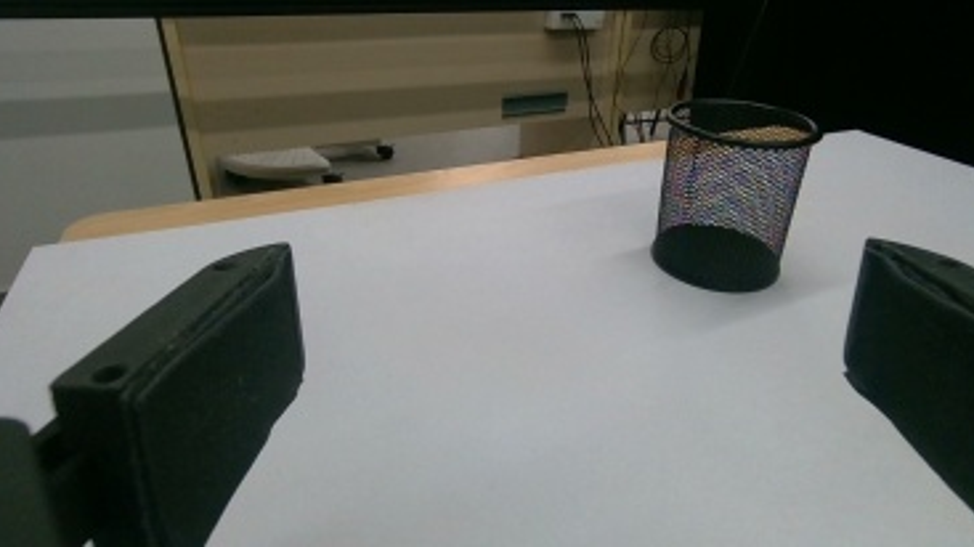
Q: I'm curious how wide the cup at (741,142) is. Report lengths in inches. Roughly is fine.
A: 3 in
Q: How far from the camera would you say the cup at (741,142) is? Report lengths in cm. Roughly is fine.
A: 31 cm
